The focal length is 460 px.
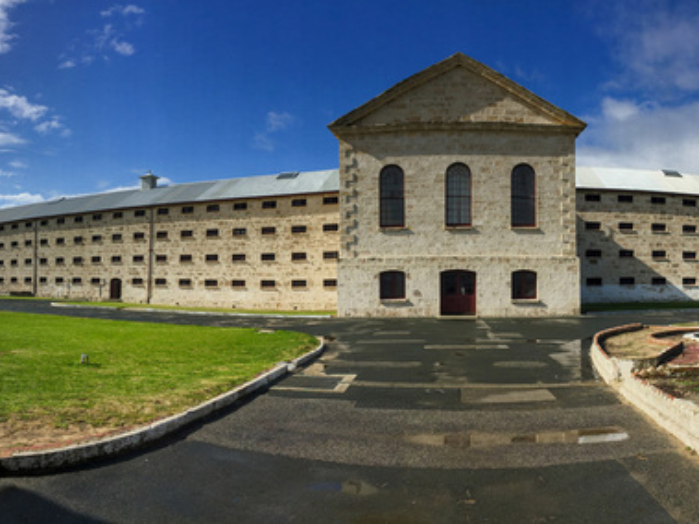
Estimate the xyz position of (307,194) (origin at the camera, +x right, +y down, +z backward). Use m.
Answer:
(-2.41, -4.52, -32.13)

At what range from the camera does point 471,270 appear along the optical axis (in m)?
22.0

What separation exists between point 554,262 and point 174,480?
2006 centimetres

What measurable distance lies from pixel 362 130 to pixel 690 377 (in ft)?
63.9

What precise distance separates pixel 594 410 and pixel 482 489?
3263mm

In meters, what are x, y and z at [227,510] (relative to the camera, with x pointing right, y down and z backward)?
(-1.02, 2.24, -4.47)

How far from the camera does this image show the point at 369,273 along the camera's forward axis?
23126 mm

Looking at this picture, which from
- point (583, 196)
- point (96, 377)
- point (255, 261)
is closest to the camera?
point (96, 377)

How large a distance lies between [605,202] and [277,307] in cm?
2336

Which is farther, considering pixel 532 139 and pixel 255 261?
pixel 255 261

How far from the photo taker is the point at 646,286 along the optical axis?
2783 cm

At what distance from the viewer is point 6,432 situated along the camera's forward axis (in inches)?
253

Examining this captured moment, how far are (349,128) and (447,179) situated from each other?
5.58 metres

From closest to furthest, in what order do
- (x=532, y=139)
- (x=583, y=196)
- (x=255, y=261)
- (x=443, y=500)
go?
(x=443, y=500) < (x=532, y=139) < (x=583, y=196) < (x=255, y=261)

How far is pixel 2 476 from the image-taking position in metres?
5.53

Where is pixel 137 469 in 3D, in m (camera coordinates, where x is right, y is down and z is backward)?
(-2.18, 2.24, -5.55)

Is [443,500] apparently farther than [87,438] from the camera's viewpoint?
No

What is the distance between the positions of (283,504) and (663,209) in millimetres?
33196

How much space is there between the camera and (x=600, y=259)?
28107 millimetres

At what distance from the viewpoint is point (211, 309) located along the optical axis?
105ft

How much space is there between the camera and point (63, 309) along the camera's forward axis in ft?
112

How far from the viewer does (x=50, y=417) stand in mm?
6951
